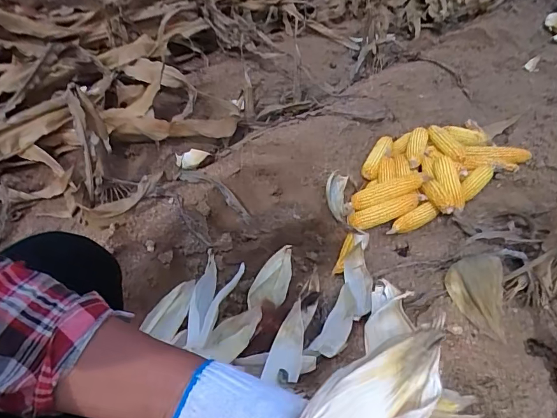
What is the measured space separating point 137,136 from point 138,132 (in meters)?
0.02

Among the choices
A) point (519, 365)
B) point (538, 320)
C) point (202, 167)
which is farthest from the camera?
point (202, 167)

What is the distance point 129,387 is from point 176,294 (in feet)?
1.82

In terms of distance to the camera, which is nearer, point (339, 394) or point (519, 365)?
point (339, 394)

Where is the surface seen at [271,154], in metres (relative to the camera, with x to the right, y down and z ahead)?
(-0.020, -0.145, 1.117)

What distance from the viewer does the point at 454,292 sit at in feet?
2.50

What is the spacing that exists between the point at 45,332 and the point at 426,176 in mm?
982

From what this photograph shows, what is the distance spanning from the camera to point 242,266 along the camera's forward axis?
0.91m

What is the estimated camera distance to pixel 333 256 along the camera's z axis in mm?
1000

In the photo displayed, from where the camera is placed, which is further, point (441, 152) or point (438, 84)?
point (438, 84)

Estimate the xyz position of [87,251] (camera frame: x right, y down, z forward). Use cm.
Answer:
(-21.7, 4.8, 47.7)

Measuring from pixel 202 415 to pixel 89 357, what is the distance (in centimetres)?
9.2

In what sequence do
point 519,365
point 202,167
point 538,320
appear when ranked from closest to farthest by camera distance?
point 519,365
point 538,320
point 202,167

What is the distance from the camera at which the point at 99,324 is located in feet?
1.02

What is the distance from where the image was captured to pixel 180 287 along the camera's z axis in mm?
842

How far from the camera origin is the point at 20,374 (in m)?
0.29

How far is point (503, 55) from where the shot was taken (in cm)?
173.9

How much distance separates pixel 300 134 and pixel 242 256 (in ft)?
1.40

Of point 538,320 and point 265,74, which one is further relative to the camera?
point 265,74

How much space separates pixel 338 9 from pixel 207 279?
1691 millimetres

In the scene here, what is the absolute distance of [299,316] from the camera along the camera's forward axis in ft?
2.66

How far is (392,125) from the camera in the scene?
1.28 m

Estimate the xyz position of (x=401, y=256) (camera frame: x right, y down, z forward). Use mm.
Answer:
(284, 110, 972)
